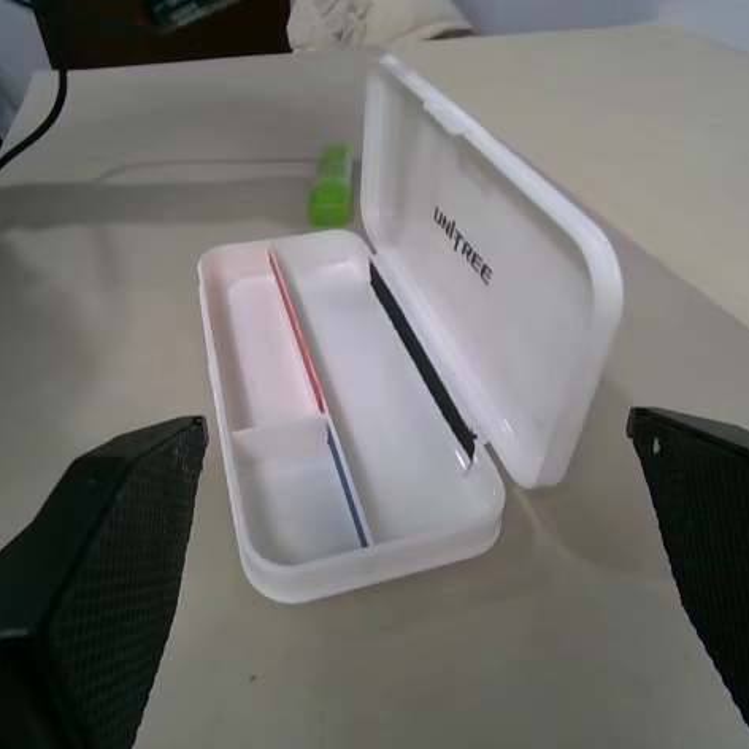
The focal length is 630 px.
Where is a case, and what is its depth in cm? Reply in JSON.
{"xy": [373, 365], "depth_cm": 27.1}
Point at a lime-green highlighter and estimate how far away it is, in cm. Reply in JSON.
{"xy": [332, 189], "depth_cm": 36.9}
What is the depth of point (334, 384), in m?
0.27
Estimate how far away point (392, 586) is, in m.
0.20
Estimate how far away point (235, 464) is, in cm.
22.9
